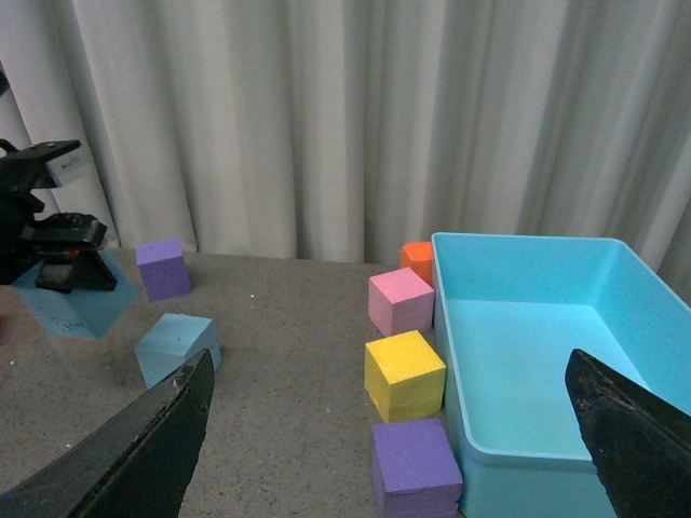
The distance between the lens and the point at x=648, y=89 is 0.561 metres.
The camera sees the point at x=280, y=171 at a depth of 0.642 metres.
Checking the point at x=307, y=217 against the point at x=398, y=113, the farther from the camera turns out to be the point at x=307, y=217.
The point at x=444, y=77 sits 0.556 metres from the camera.
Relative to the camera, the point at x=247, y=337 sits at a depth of 0.537 metres.
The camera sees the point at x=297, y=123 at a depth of 0.631 metres.
